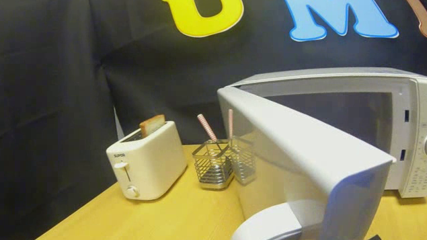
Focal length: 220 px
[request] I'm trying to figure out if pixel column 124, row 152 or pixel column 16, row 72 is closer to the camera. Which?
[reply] Pixel column 124, row 152.
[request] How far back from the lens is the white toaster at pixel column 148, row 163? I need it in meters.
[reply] 0.458 metres.
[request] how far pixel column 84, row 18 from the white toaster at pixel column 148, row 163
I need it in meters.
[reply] 0.935 metres.
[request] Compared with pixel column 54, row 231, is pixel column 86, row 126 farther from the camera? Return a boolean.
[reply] True
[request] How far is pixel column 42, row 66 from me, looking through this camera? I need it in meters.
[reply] 0.685 metres.
